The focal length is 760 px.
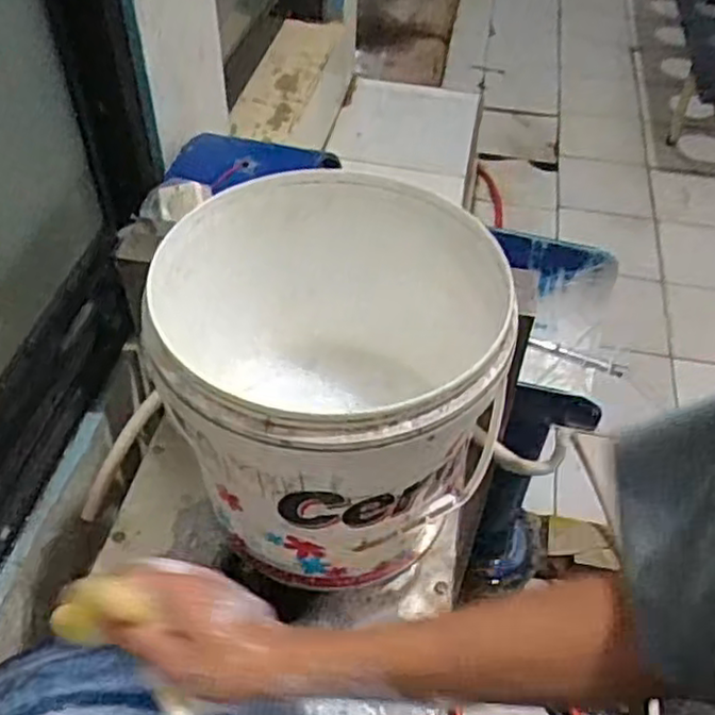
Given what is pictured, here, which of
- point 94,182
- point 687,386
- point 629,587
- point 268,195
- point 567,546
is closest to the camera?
point 629,587

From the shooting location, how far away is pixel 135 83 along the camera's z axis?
0.901 metres

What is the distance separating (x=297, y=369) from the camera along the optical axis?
867 millimetres

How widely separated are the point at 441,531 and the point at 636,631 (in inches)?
14.52

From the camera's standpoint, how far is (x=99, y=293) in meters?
0.985

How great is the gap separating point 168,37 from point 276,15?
1.357m

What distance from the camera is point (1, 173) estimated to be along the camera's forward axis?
87.8cm

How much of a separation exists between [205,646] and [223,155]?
0.684 m

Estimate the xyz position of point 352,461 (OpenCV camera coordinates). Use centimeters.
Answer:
(-0.4, 7.7, 56.7)

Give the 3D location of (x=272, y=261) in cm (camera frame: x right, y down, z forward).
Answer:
(-8.7, -9.9, 78.4)

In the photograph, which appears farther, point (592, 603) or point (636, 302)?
point (636, 302)

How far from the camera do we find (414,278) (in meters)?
0.836

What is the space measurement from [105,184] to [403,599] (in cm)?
63.2

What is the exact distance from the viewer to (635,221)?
245.7 centimetres

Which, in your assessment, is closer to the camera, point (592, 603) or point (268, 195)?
point (592, 603)

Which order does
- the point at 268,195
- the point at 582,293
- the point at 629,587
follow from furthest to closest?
the point at 582,293 → the point at 268,195 → the point at 629,587

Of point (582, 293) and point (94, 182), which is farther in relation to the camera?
point (582, 293)

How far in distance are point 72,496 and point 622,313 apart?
1556 millimetres

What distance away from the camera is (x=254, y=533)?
0.706m

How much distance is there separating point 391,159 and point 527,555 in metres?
1.181

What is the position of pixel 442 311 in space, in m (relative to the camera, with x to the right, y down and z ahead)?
(0.096, -0.053, 0.865)

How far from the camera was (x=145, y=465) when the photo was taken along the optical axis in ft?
2.834

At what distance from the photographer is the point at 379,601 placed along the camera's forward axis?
0.767m
